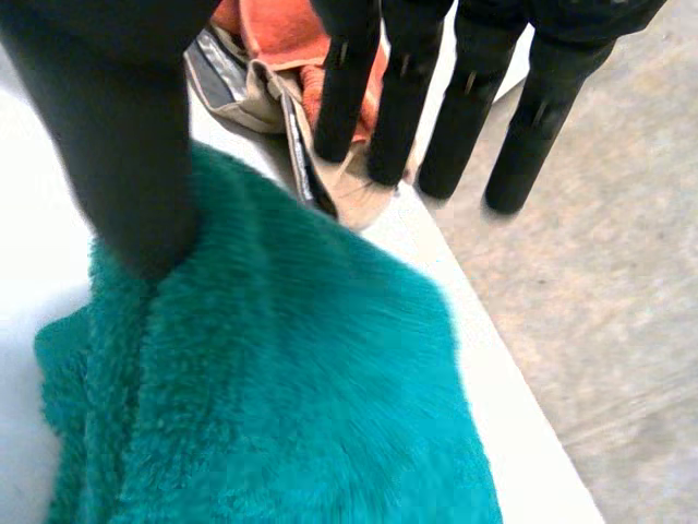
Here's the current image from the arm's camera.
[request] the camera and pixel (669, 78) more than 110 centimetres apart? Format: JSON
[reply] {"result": false}
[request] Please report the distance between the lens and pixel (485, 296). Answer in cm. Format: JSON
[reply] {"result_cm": 71.3}
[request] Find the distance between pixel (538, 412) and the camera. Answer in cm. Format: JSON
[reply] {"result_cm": 58.3}
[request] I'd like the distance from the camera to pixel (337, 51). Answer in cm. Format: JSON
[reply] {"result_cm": 13.8}
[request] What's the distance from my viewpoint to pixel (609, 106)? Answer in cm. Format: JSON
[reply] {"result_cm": 68.7}
